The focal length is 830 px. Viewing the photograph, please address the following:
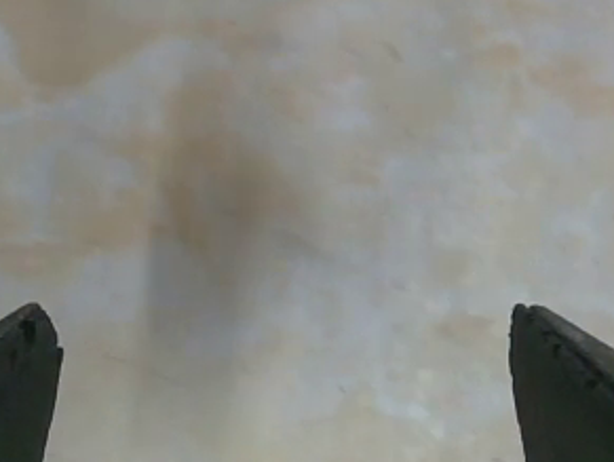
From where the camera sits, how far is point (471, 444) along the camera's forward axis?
0.728 feet

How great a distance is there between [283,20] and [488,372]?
4.14 inches

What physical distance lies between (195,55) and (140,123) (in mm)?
20

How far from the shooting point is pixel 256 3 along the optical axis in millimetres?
194

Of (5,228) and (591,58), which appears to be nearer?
(5,228)

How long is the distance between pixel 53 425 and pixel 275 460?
5.6cm

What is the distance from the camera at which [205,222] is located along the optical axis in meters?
0.200

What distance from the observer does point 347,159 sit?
204 millimetres

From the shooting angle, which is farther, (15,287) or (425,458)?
(425,458)

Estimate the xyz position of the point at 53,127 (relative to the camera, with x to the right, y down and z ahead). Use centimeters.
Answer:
(-5.9, -2.4, 19.0)

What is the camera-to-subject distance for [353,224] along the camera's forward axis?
0.207 metres

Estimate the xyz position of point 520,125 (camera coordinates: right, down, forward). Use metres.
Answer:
(0.054, -0.027, 0.211)

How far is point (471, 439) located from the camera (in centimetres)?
22.2

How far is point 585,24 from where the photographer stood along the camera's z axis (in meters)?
0.210

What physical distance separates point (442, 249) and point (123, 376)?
0.086m

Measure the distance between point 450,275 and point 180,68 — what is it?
86 mm

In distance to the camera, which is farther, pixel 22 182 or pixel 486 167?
pixel 486 167

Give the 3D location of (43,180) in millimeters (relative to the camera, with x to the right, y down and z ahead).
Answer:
(-62, -12, 191)

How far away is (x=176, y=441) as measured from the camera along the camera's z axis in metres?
0.206

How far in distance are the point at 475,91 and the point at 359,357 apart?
73 mm

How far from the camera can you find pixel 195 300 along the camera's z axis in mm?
202
